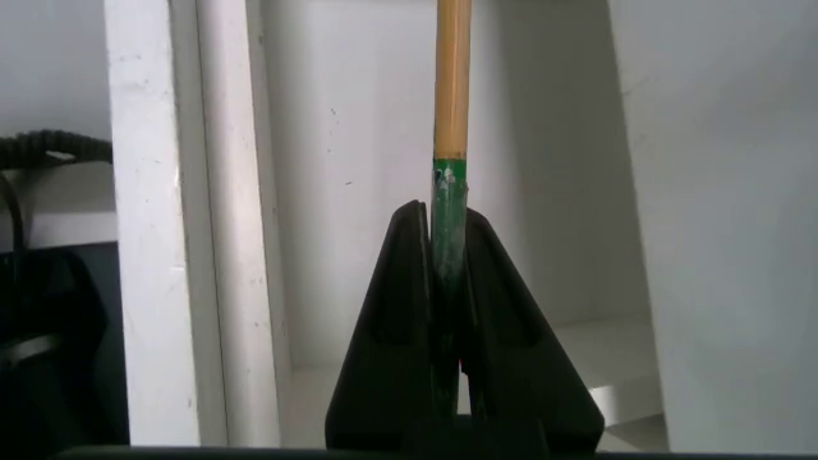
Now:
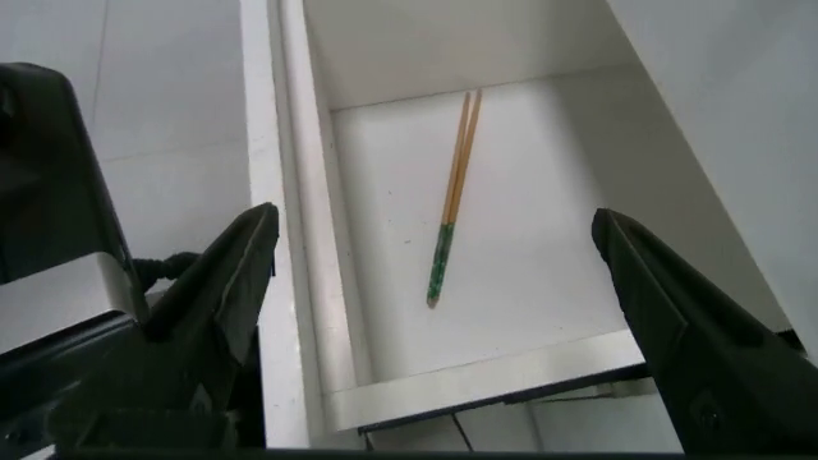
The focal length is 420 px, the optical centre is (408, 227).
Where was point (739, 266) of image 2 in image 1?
[621, 267]
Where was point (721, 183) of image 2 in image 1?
[650, 265]
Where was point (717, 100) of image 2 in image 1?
[689, 161]
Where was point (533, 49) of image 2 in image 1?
out of view
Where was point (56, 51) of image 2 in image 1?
out of view
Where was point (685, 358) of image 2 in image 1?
on the gripper
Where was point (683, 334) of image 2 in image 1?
on the gripper
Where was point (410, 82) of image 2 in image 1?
out of view
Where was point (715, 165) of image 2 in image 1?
[651, 241]
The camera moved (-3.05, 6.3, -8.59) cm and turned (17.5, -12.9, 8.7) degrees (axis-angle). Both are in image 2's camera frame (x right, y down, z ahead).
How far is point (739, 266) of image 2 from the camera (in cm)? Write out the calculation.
In image 1: (621, 267)
Lens distortion: small
With the camera's turn undone = (621, 267) rotated by (-17.5, 12.9, -8.7) degrees = (797, 373)
Disparity in y = 373 - 266 = 107 px
Pixels from centre = 373 - 227 = 146 px
Depth = (focal length * move down - pixels from centre * move ahead) / disparity = (420 * 6.3 - 146 * (-8.59)) / 107 = (2646 - (-1254.14)) / 107 = 3900.14 / 107 = 36.4 cm
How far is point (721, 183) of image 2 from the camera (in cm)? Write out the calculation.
In image 1: (650, 265)
Lens distortion: small
With the camera's turn undone = (650, 265) rotated by (-17.5, 12.9, -8.7) degrees = (838, 366)
Disparity in y = 366 - 183 = 183 px
Pixels from centre = 366 - 227 = 139 px
Depth = (focal length * move down - pixels from centre * move ahead) / disparity = (420 * 6.3 - 139 * (-8.59)) / 183 = (2646 - (-1194.01)) / 183 = 3840.01 / 183 = 21.0 cm
